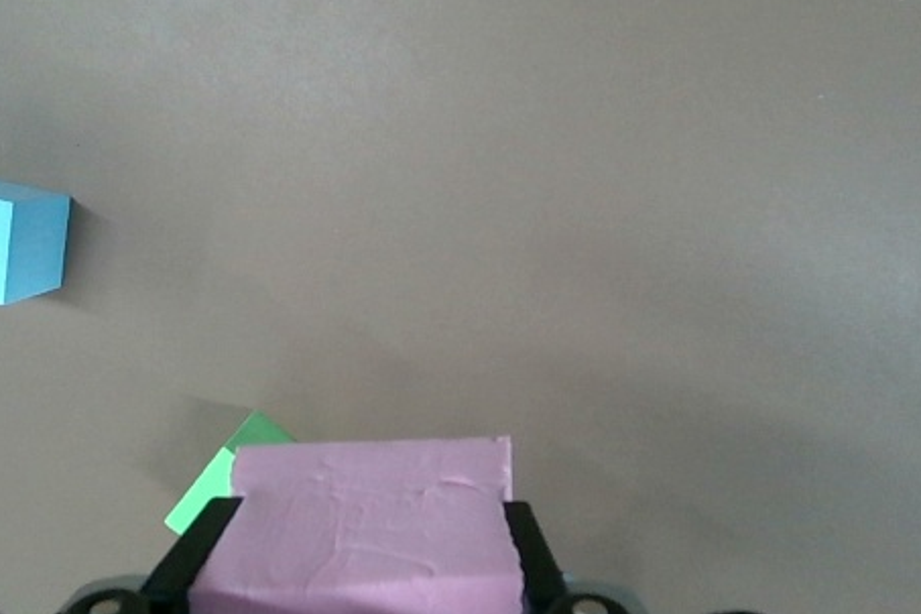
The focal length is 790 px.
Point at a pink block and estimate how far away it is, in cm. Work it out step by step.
Pixel: (358, 594)
Edges: (192, 592), (521, 592)
Size in pixels = 521 − 192 = 329 px
Physical size ≈ 5.5 cm
Depth = focal length × physical size ÷ size in pixels = 790 × 5.5 ÷ 329 = 13.2 cm
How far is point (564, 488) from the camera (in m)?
0.48
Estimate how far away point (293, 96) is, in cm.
46.2
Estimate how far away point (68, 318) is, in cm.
49.5
